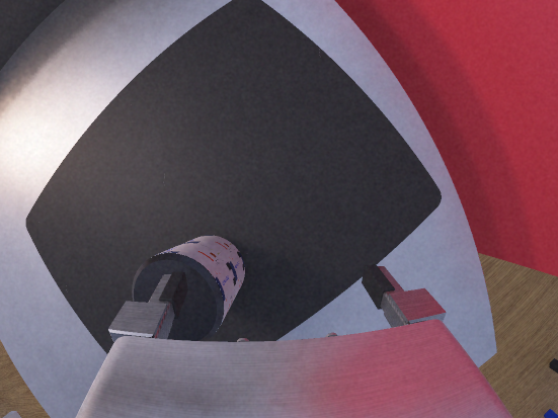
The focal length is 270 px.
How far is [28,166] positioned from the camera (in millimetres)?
283

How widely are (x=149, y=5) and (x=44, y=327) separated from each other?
538 millimetres

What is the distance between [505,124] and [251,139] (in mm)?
434

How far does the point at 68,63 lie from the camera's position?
10.90 inches

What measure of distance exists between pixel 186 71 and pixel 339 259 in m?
0.28

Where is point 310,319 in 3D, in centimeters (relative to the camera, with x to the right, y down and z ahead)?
(3.6, 12.3, 28.0)

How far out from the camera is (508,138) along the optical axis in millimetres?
337

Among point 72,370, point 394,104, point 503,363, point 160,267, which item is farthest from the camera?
point 503,363

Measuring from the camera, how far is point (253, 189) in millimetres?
276

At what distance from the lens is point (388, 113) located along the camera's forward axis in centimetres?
27.1

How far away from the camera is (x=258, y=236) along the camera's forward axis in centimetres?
27.8

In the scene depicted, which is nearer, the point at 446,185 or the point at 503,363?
the point at 446,185

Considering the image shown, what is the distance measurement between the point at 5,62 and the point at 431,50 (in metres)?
0.87

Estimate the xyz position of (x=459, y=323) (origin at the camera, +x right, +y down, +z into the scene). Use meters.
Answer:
(0.243, 0.148, 0.276)

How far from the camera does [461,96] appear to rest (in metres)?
0.41

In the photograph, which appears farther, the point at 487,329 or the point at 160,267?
the point at 487,329

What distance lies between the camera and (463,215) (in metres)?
0.27

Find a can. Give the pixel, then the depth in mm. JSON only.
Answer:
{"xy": [206, 283], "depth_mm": 169}
